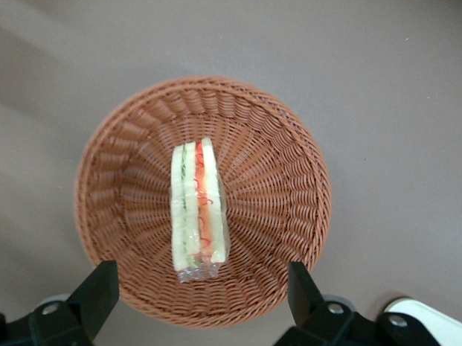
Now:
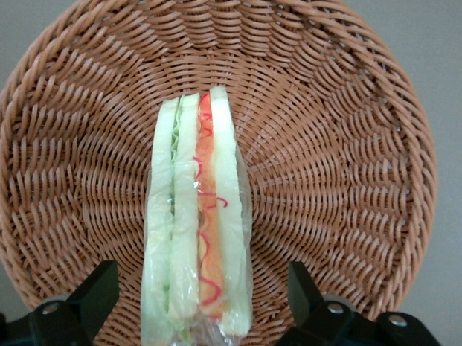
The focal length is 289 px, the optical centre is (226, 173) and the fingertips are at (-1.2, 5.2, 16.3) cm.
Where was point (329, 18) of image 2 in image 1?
[264, 102]
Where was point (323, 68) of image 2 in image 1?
[266, 124]
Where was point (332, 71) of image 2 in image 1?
[270, 126]
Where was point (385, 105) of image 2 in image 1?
[298, 145]
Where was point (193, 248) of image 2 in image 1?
[196, 224]
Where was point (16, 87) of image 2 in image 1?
[94, 144]
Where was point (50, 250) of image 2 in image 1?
[108, 239]
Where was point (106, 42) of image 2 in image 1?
[142, 116]
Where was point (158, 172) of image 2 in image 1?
[175, 187]
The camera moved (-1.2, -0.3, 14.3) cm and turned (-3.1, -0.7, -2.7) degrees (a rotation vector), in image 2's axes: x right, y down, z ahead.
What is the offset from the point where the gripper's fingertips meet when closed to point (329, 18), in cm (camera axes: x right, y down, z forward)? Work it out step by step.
In image 1: (264, 102)
Lens distortion: small
Corrected for the turn = (264, 102) rotated by (3.1, 0.7, 2.7) degrees = (272, 87)
Disparity in y = 87 - 18 = 69 px
Pixels from centre = 87 - 173 = -86 px
Depth = (focal length * move down - pixels from centre * move ahead) / disparity = (289 * (-0.3) - (-86) * 14.3) / 69 = (-86.7 - (-1229.8)) / 69 = 1143.1 / 69 = 16.6 cm
Right of the camera = (x - centre x) * depth / focal length = (329 - 226) * 16.6 / 289 = 5.9 cm
Down from the camera = (y - centre y) * depth / focal length = (18 - 173) * 16.6 / 289 = -8.9 cm
Offset = (right, down, depth) - fingertips = (5.9, -8.9, 16.6) - (-1.2, 5.2, 16.3) = (7.1, -14.1, 0.3) cm
Would the fingertips close on that exact spot? no
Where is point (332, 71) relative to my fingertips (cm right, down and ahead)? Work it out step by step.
In image 1: (270, 126)
Lens distortion: small
Corrected for the turn = (270, 126) rotated by (3.1, 0.7, 2.7) degrees = (277, 112)
Disparity in x = 277 - 332 = -55 px
Pixels from centre = 277 - 226 = 51 px
Depth = (focal length * move right - pixels from centre * move ahead) / disparity = (289 * (-1.2) - 51 * 14.3) / (-55) = (-346.8 - 729.3) / (-55) = -1076.1 / (-55) = 19.6 cm
Right of the camera = (x - centre x) * depth / focal length = (332 - 226) * 19.6 / 289 = 7.2 cm
Down from the camera = (y - centre y) * depth / focal length = (71 - 173) * 19.6 / 289 = -6.9 cm
Offset = (right, down, depth) - fingertips = (7.2, -6.9, 19.6) - (-1.2, 5.2, 16.3) = (8.4, -12.1, 3.3) cm
Would the fingertips close on that exact spot? no
